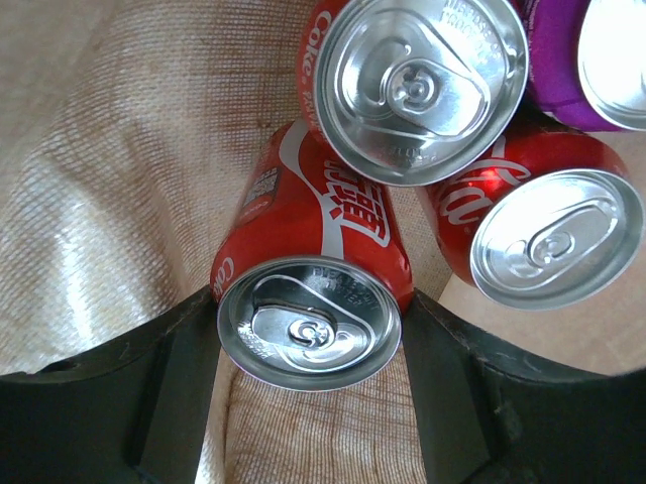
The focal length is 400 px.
(1) If you measured from the camera, would the point at (345, 303) or the point at (327, 154) be closer?
A: the point at (345, 303) B: the point at (327, 154)
Solution: A: the point at (345, 303)
(2) What's the depth to the red can seen at (308, 323)?
A: 113 millimetres B: 58 millimetres C: 429 millimetres D: 220 millimetres
Solution: A: 113 millimetres
(3) Of the two, the point at (338, 193) and the point at (584, 419), which is closest to the camera?
A: the point at (338, 193) B: the point at (584, 419)
Solution: B: the point at (584, 419)
(4) What's the depth to the point at (574, 216)?
A: 79 millimetres B: 123 millimetres
Solution: B: 123 millimetres
(5) Work out which of the point at (145, 50) and the point at (308, 61) is closer to the camera.
A: the point at (145, 50) B: the point at (308, 61)
Solution: B: the point at (308, 61)
(6) Tell me the distance between the red can seen at (308, 323) and the point at (338, 193).
A: 70 millimetres B: 40 millimetres
Solution: B: 40 millimetres
(7) need distance the point at (584, 419) to the point at (308, 61)
A: 178 millimetres B: 100 millimetres C: 318 millimetres D: 568 millimetres
Solution: B: 100 millimetres
